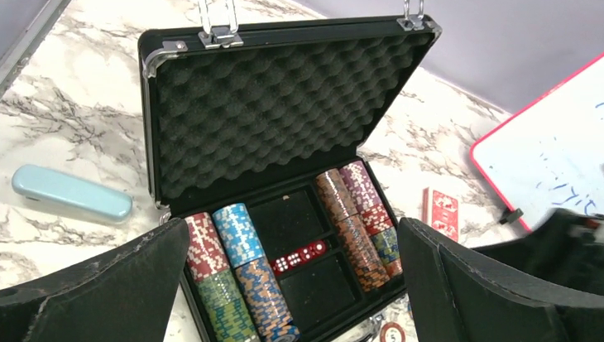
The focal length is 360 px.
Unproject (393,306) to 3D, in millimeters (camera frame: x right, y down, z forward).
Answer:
(128, 190, 492)

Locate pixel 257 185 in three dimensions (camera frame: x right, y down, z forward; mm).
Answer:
(-54, 17, 443)

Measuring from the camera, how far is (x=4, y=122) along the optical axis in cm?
39.6

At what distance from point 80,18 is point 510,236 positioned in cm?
76.1

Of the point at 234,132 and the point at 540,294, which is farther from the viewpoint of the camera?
the point at 234,132

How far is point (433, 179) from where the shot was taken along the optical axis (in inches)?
24.38

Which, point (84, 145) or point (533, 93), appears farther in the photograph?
point (533, 93)

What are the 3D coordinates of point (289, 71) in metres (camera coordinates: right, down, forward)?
(-0.011, -0.089, 0.325)

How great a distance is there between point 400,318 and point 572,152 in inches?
16.40

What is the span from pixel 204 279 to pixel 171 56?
23.1cm

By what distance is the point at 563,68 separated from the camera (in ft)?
2.224

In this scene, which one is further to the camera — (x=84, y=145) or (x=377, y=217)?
(x=377, y=217)

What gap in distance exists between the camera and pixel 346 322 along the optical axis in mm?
419

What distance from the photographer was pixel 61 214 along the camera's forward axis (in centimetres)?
38.0

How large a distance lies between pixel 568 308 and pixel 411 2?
345 mm

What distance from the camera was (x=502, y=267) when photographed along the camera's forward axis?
3.56 inches

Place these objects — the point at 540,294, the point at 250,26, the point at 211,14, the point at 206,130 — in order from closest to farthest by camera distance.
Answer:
the point at 540,294
the point at 211,14
the point at 250,26
the point at 206,130

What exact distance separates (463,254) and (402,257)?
47mm

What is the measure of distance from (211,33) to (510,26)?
596 millimetres

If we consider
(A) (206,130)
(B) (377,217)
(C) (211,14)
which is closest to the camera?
(C) (211,14)

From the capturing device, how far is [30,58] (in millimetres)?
434

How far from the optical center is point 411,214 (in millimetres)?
569

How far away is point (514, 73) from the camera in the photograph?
2.322 ft
